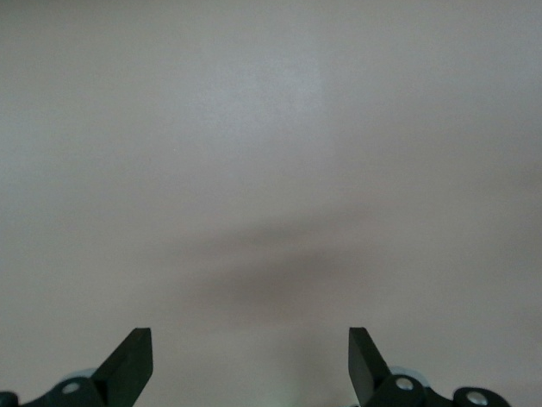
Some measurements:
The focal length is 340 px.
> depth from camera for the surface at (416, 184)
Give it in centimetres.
59.4
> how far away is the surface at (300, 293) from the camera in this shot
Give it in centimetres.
62.4
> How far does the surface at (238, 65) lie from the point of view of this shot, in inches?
21.9
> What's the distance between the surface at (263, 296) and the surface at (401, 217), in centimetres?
29.1
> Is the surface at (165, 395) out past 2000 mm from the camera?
Nope
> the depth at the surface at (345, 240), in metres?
0.608
